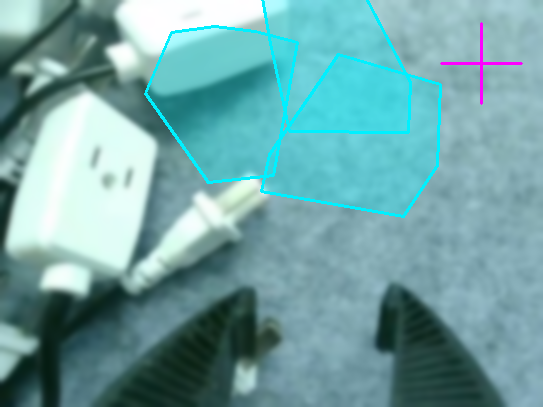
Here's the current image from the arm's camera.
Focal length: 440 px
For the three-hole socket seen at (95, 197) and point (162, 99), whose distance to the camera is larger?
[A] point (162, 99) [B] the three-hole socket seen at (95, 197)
[A] point (162, 99)
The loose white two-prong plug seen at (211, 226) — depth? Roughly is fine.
5 in
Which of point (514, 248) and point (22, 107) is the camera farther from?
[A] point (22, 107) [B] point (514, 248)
[B] point (514, 248)
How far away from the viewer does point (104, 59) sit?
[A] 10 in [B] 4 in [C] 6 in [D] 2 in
[C] 6 in
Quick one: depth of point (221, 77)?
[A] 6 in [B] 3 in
[A] 6 in
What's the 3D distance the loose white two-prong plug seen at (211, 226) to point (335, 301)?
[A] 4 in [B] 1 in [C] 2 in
[C] 2 in
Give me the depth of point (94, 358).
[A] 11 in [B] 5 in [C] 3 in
[B] 5 in
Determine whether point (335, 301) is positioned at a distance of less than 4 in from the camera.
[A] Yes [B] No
[B] No
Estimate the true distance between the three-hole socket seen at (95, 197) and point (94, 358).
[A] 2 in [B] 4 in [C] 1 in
[A] 2 in
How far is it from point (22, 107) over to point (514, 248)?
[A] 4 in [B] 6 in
[B] 6 in
